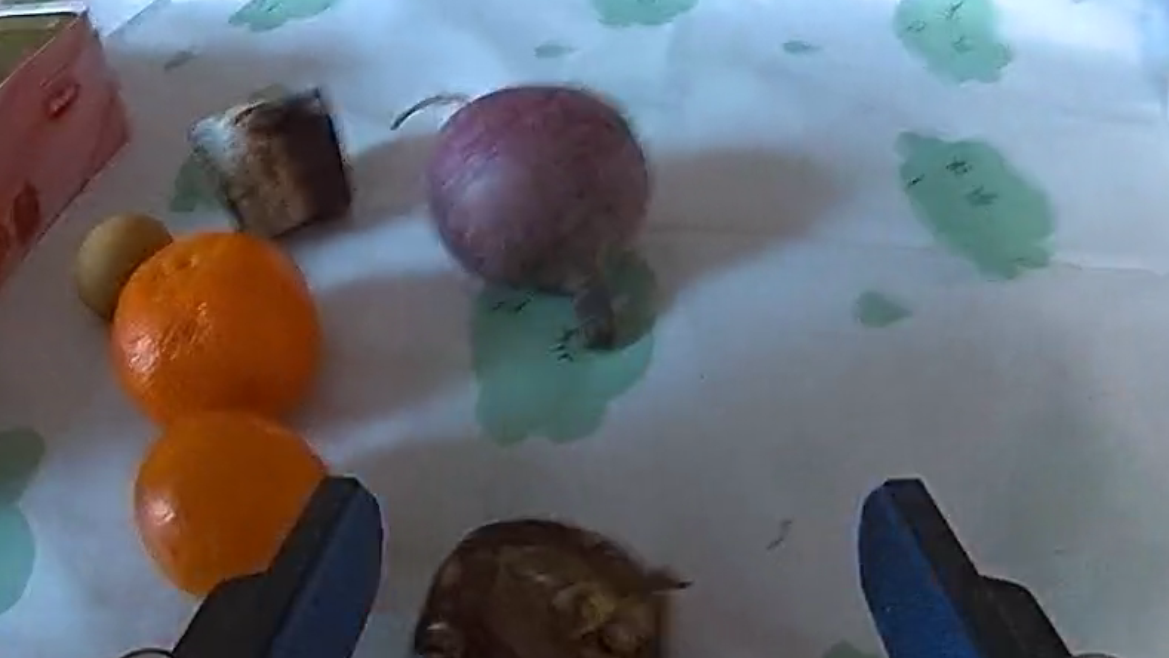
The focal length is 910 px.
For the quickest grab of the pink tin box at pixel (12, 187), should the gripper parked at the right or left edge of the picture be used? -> Left.
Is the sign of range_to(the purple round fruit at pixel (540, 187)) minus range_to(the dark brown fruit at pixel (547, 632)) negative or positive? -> Positive.
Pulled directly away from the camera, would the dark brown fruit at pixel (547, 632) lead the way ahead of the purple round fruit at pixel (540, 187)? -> No.
